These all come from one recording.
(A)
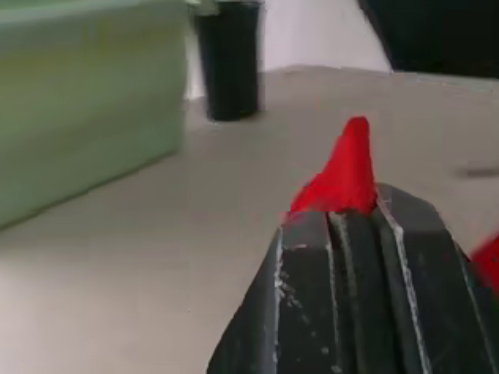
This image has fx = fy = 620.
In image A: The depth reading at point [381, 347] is 0.062 m.
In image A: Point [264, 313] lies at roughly 0.066 m from the camera.
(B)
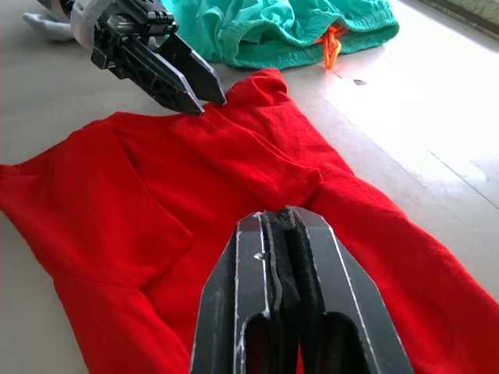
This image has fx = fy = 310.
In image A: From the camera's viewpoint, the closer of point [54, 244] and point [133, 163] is point [54, 244].
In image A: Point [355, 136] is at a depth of 0.102 m.
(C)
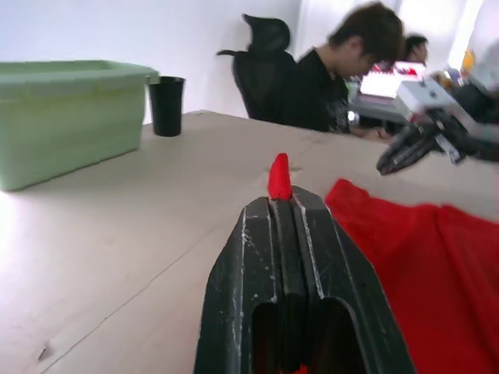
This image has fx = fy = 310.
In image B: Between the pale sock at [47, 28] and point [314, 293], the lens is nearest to point [314, 293].
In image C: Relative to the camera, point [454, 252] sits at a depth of 0.296 m.
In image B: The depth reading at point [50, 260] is 0.171 m.
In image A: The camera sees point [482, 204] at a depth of 0.380 m.
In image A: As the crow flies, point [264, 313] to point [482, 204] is 0.345 m.
